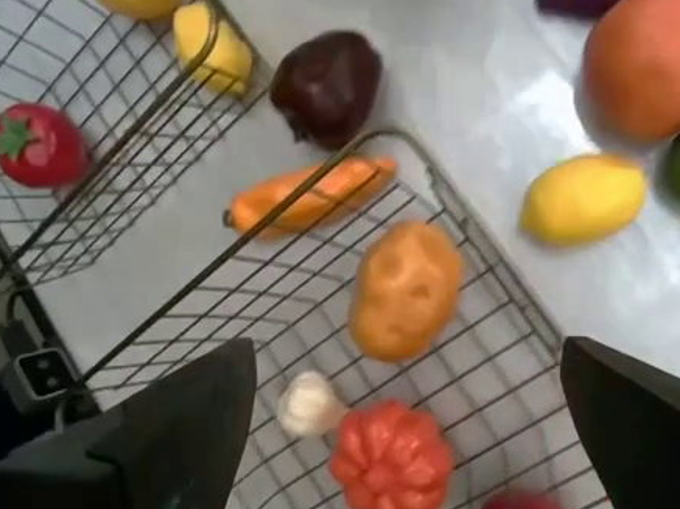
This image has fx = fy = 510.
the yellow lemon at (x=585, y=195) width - 6.4 centimetres
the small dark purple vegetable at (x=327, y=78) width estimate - 6.5 centimetres
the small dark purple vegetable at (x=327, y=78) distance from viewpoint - 31.0 centimetres
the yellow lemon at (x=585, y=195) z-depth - 28.1 centimetres
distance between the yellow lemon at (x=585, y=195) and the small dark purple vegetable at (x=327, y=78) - 16.8 centimetres
